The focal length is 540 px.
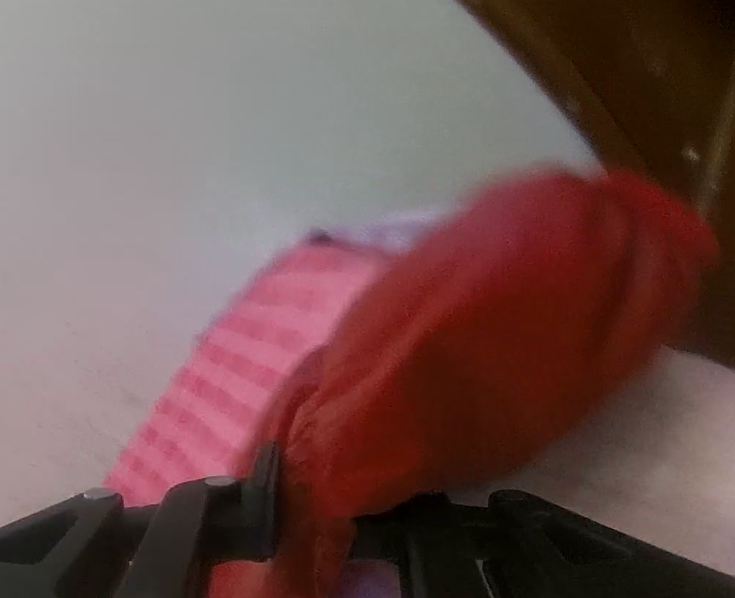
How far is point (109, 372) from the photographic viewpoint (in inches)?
14.93

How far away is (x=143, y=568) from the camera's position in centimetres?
5.9

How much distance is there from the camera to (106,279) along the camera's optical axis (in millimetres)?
380

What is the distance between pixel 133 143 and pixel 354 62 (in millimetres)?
200

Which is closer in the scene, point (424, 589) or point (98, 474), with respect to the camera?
point (424, 589)

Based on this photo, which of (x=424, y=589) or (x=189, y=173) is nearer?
(x=424, y=589)

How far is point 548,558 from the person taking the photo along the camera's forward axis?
66 millimetres

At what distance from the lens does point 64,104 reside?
1.126 ft

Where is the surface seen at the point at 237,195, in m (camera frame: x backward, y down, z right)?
(-0.419, -0.083, -0.103)

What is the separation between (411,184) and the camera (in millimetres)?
481

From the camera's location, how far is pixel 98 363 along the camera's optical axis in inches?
14.79

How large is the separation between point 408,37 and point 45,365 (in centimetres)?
42.2

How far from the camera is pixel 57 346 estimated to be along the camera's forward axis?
14.21 inches

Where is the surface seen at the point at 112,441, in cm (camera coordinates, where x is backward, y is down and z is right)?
(-37.8, 11.1, -19.7)

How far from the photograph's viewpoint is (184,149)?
393 millimetres

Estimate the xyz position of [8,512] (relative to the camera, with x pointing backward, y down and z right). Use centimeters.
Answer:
(-33.3, 17.0, -28.0)

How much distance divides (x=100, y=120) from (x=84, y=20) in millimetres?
86

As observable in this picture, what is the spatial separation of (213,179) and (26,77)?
17.4 cm

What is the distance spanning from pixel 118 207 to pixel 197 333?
11.8cm

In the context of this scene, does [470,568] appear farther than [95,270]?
No
